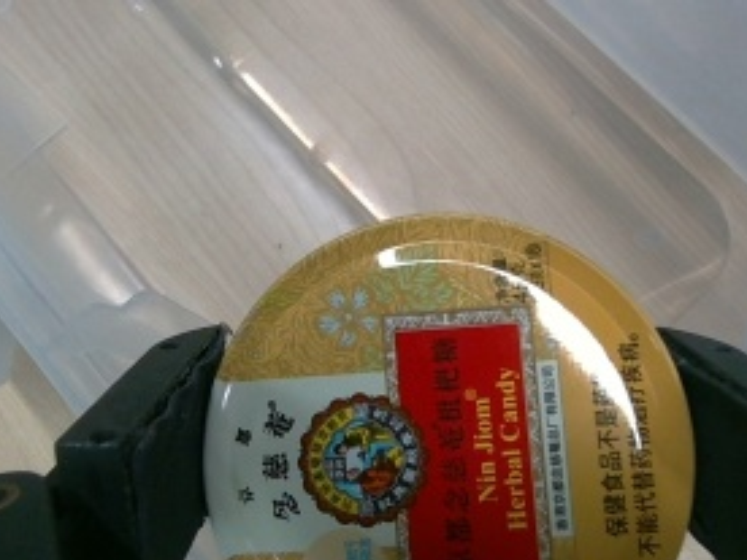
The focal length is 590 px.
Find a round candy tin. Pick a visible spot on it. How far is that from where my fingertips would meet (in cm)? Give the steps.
Where the fingertips would meet: at (429, 358), depth ≈ 11.2 cm
Round candy tin: at (450, 455), depth ≈ 7.2 cm
Ahead = object depth - fingertip depth = 7.2 - 11.2 = -4.0 cm
Right of the fingertips ≈ -0.1 cm
Down from the fingertips ≈ 1.0 cm
Straight-line distance = sqrt(ahead^2 + right^2 + down^2) = sqrt((-4.0)^2 + (-0.1)^2 + 1.0^2) = 4.1 cm
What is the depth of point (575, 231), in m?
0.213
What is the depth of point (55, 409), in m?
0.212
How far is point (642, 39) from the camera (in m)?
0.225
